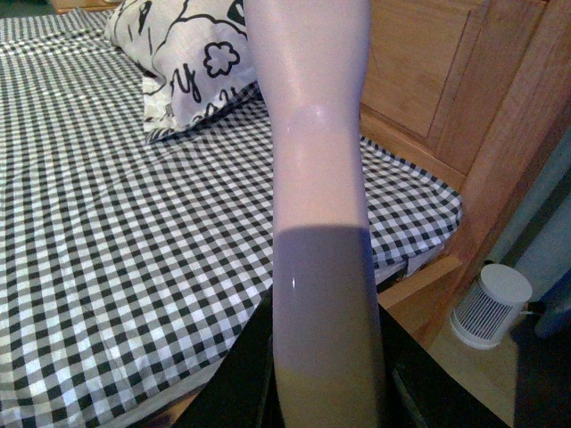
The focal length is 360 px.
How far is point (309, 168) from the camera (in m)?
0.08
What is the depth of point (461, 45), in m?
0.47
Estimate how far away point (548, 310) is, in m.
1.02
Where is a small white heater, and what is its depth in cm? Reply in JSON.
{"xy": [489, 303], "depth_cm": 92.0}
